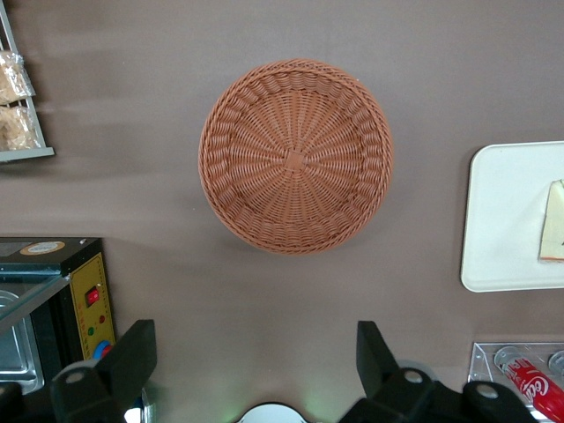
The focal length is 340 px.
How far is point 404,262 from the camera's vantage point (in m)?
0.619

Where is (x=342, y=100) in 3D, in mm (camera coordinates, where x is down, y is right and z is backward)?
(-176, 88, -517)

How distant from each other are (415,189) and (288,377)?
1.455ft

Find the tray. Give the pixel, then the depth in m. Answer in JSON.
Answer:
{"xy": [497, 220], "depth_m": 0.594}

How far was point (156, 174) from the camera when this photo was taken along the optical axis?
0.580 metres

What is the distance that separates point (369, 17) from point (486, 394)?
1.803 ft

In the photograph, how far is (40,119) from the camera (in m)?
0.556

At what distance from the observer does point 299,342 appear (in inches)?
26.25

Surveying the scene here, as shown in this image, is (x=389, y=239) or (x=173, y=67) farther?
(x=389, y=239)

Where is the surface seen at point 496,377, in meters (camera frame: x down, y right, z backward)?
(0.321, 0.421, -0.674)

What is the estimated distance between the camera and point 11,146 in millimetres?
524

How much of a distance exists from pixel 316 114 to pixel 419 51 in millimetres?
183

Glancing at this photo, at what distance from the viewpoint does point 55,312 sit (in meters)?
0.502

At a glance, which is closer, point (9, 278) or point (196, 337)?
point (9, 278)

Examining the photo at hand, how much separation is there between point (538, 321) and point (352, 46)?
24.13 inches

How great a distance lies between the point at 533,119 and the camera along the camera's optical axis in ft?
1.802

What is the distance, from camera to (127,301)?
64.6 centimetres

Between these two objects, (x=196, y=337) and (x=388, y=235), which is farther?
(x=196, y=337)
